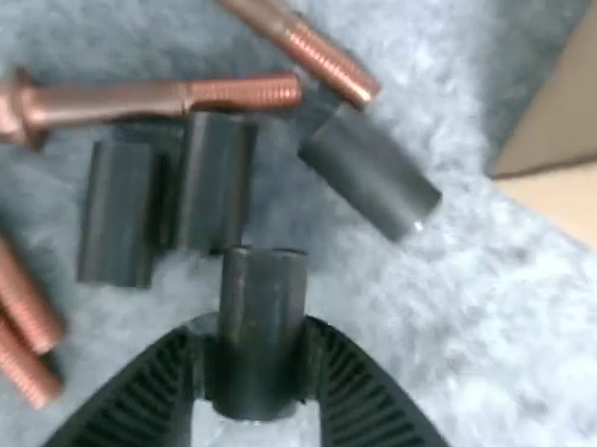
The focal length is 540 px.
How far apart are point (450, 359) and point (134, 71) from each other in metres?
0.11

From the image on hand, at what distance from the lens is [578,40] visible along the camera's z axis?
0.14m

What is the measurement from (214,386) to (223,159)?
0.170ft

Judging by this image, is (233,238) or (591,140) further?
(233,238)

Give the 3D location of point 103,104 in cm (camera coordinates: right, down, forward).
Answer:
(-4.7, -2.9, 12.9)

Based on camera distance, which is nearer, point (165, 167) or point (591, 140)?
point (591, 140)

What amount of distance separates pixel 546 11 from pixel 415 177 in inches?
2.43

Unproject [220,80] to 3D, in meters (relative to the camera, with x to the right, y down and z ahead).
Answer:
(-0.019, -0.035, 0.134)

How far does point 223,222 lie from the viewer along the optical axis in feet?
0.42

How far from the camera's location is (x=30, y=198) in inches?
5.34

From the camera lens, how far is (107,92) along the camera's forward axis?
0.13 m

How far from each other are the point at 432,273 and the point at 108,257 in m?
0.08

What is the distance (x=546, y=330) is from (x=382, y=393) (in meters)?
0.07

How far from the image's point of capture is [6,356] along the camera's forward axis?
13.1 cm

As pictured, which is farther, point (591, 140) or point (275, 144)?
point (275, 144)

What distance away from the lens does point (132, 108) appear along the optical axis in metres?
0.13

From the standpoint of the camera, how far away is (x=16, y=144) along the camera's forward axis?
13.1 centimetres

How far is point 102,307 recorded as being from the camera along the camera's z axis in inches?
5.43

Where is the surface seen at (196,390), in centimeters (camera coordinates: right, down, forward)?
(-2.0, 3.3, 10.7)

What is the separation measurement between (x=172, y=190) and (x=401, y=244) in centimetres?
6.2

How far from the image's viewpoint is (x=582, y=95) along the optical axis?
122 mm
